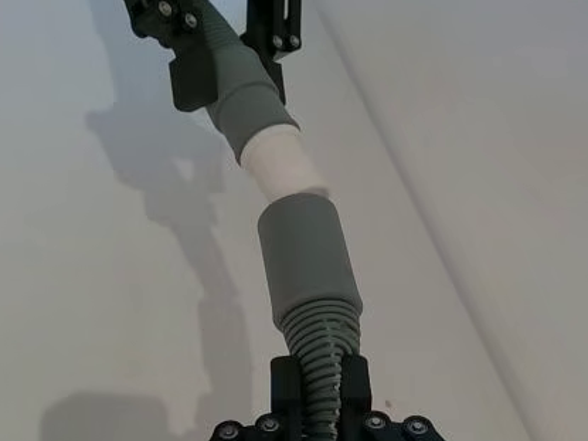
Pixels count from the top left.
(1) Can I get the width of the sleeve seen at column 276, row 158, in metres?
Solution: approx. 0.020 m
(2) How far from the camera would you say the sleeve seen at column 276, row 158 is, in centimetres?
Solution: approx. 18.9 cm
